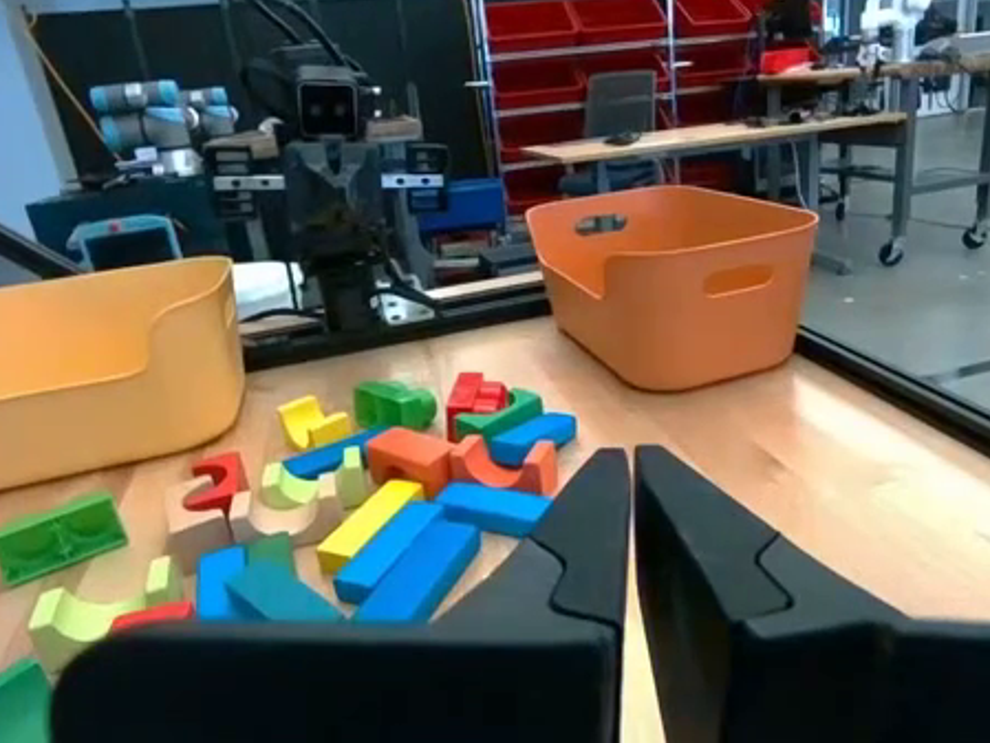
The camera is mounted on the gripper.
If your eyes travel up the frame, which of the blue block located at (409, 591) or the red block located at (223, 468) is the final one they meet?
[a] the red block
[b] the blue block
a
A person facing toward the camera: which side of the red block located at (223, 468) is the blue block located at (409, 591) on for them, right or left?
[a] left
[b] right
a
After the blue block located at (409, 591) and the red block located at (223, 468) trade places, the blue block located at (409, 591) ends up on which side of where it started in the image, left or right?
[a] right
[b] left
b
